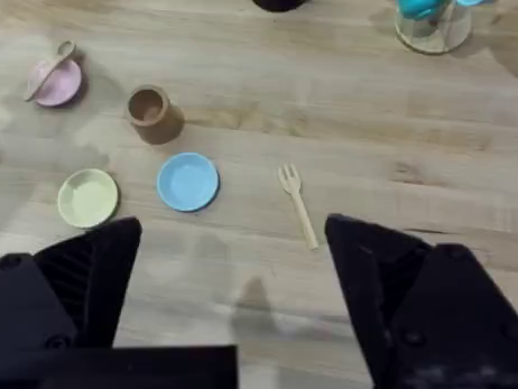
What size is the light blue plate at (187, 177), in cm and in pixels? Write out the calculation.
Actual span ≈ 8.0 cm
Edges: (157, 182), (219, 182)
Apparent span = 219 - 157 = 62 px
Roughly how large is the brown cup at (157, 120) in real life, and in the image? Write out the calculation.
Actual span ≈ 7.6 cm
Edges: (134, 92), (172, 138)
Apparent span = √((172 - 134)² + (138 - 92)²) = 60 px
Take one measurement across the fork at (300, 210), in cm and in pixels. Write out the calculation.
Actual span ≈ 11.3 cm
Edges: (285, 164), (313, 248)
Apparent span = √((313 - 285)² + (248 - 164)²) = 89 px
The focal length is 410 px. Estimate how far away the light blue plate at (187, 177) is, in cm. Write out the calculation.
Distance = focal length × actual span / apparent span = 410 × 8.0 / 62 = 52.9 cm
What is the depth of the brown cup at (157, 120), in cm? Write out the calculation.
Distance = focal length × actual span / apparent span = 410 × 7.6 / 60 = 51.9 cm
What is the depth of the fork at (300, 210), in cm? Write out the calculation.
Distance = focal length × actual span / apparent span = 410 × 11.3 / 89 = 52.1 cm
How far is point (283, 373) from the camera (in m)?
0.461
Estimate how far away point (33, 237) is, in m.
0.535
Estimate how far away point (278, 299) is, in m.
0.483
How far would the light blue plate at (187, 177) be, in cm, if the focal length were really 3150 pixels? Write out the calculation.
Distance = focal length × actual span / apparent span = 3150 × 8.0 / 62 = 406.5 cm
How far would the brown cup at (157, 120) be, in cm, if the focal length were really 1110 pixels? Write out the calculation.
Distance = focal length × actual span / apparent span = 1110 × 7.6 / 60 = 140.6 cm
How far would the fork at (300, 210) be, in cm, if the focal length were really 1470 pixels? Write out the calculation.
Distance = focal length × actual span / apparent span = 1470 × 11.3 / 89 = 186.6 cm
